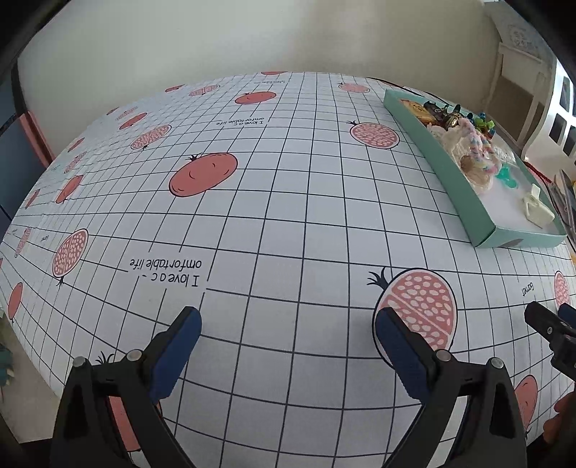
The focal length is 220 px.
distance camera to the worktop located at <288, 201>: 16.7 cm
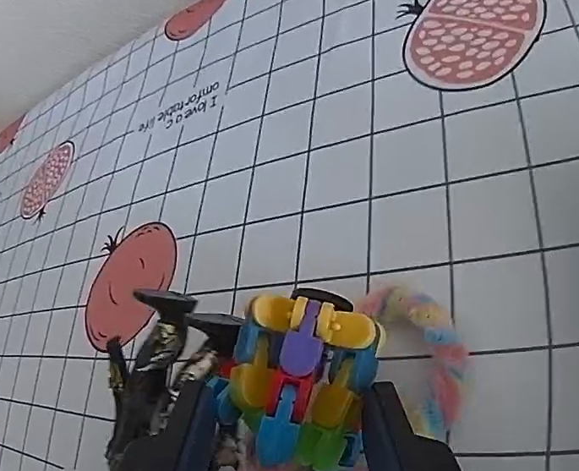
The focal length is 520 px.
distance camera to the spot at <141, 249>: 25.3 cm
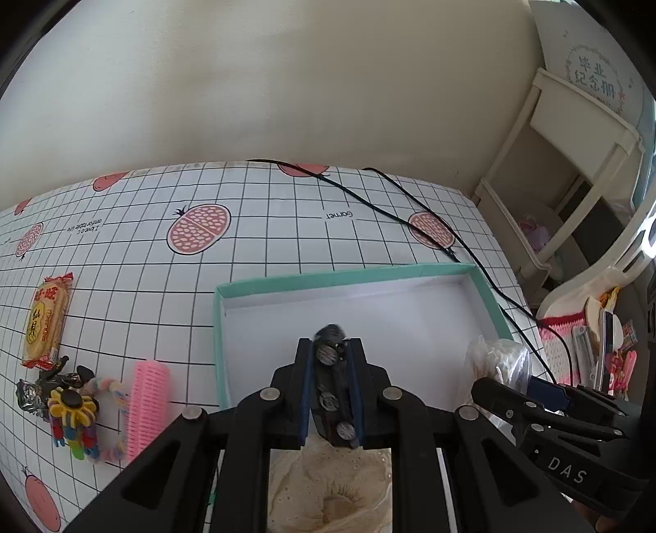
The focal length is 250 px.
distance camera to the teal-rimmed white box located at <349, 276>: 18.5 cm
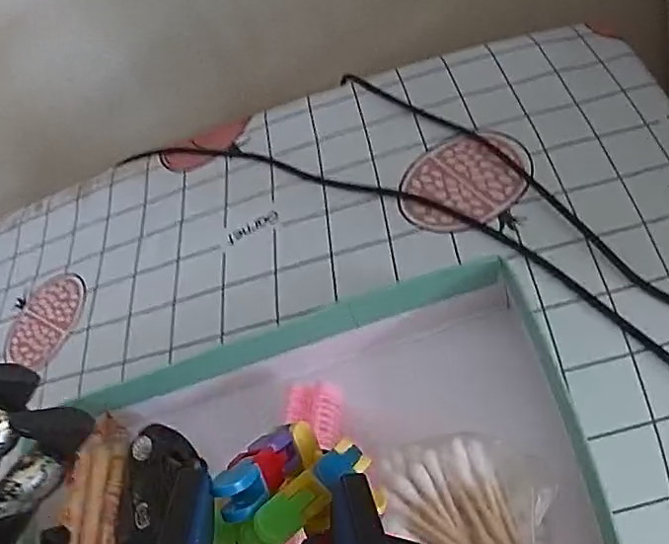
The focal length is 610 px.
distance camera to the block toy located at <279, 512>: 12.6 cm
